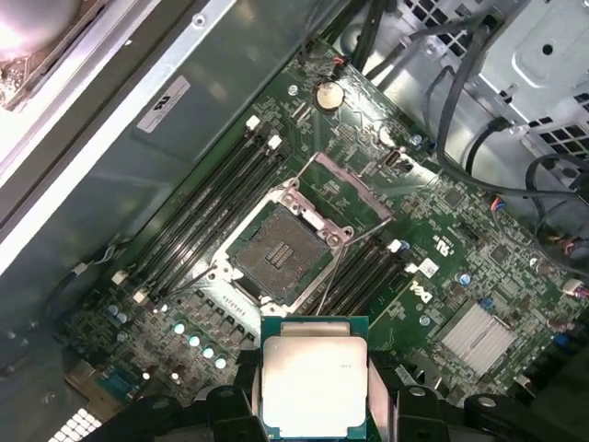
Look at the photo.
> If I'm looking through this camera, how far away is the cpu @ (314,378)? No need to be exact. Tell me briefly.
Depth: 14 centimeters.
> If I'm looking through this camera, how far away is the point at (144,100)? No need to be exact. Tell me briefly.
Depth: 13 centimeters.
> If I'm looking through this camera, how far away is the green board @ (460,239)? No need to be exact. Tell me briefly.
Depth: 29 centimeters.
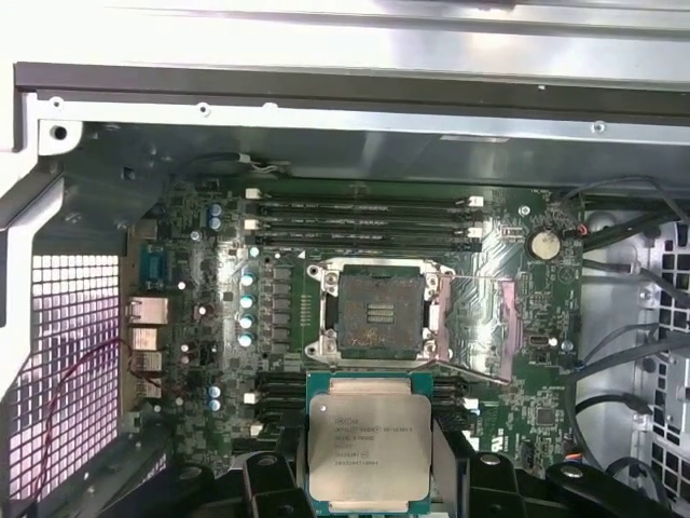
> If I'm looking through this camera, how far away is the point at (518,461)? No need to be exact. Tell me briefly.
Depth: 31 centimeters.
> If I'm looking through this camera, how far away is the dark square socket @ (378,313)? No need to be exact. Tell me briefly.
Depth: 30 centimeters.
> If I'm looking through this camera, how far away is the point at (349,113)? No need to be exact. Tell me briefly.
Depth: 15 centimeters.
